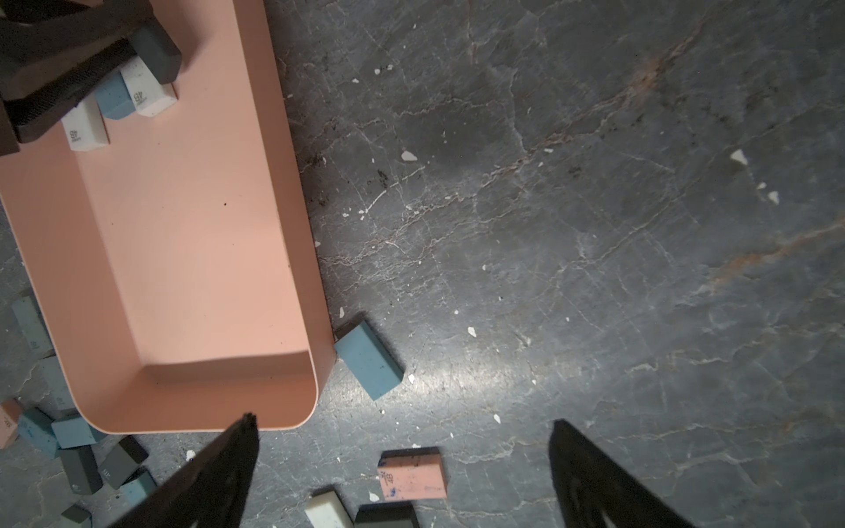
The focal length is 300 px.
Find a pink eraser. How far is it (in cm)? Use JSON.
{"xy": [413, 475], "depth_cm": 20.1}
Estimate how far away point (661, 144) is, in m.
0.15
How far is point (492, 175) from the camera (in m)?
0.17
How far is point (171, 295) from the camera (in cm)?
22.2
